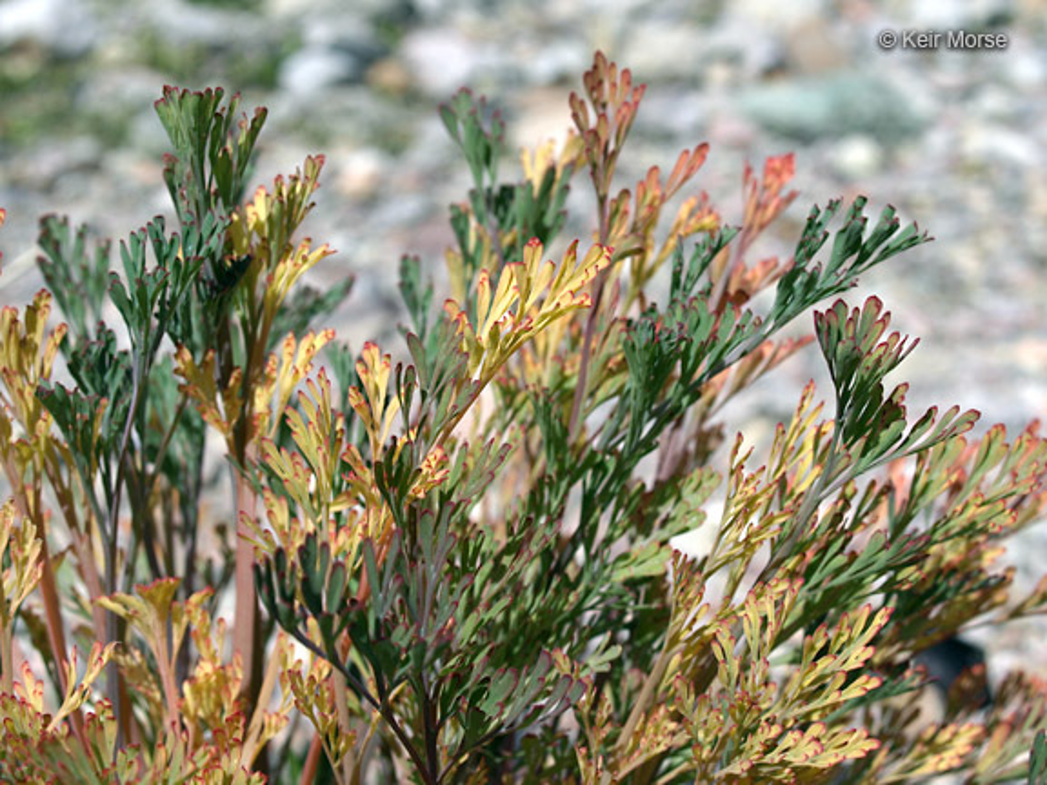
the gray rock at 833,108 camera depth (cm): 124
direct distance the spot at pixel 49,89–the spot at pixel 815,109 (cm): 56
lens-to-spot at pixel 1035,171 distance (cm): 118
